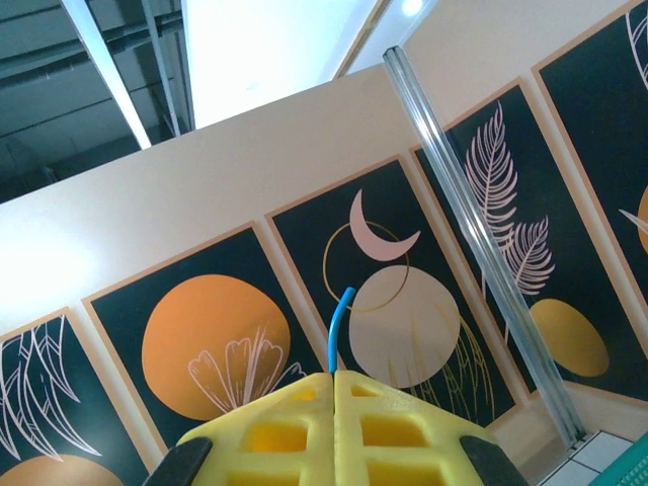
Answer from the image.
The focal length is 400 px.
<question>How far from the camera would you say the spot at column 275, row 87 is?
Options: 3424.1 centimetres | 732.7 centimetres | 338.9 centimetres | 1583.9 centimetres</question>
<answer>338.9 centimetres</answer>
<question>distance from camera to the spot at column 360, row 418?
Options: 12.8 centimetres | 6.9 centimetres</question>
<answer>6.9 centimetres</answer>
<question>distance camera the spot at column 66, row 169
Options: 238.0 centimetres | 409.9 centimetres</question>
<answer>409.9 centimetres</answer>
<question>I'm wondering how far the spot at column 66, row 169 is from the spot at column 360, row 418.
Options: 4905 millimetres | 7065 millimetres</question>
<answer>4905 millimetres</answer>
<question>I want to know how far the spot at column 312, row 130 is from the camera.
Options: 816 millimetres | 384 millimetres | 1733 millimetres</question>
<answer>816 millimetres</answer>
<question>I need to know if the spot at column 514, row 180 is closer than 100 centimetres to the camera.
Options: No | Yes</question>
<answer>Yes</answer>
